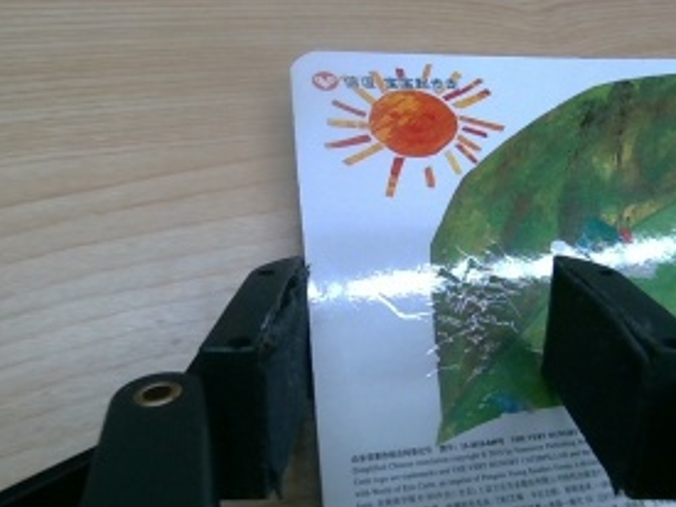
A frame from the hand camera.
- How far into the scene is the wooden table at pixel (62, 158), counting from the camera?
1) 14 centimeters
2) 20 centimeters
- 1)
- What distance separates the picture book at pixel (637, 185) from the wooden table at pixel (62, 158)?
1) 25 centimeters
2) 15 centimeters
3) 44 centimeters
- 2)
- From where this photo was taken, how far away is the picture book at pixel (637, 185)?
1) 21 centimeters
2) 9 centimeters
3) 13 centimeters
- 3)
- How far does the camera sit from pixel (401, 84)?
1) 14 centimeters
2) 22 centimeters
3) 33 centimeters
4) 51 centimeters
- 1)
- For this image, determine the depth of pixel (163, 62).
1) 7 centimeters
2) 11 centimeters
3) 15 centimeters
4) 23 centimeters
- 3)
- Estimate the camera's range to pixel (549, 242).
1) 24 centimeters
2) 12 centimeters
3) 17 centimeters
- 2)
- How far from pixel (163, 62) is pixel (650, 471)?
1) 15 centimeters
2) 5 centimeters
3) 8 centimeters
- 1)
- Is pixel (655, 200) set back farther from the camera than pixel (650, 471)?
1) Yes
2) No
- 1)
